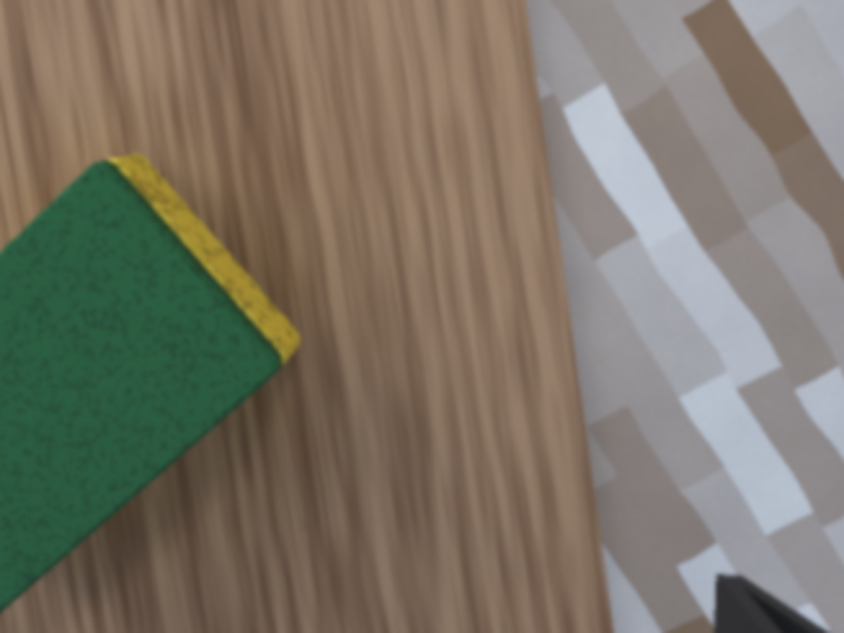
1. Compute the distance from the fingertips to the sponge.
about 12.0 cm
